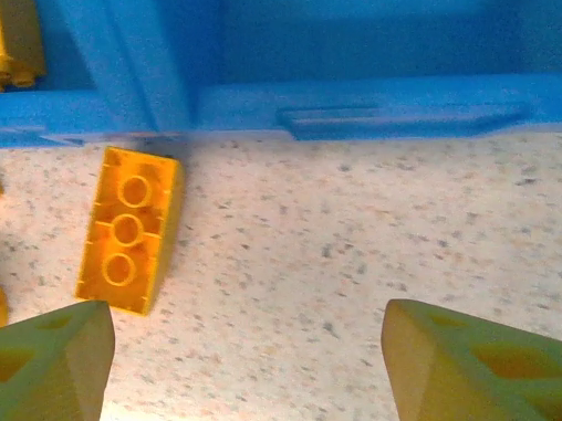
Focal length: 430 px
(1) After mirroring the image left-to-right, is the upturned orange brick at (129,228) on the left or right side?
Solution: right
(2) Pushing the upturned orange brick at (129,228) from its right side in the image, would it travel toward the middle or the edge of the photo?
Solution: the edge
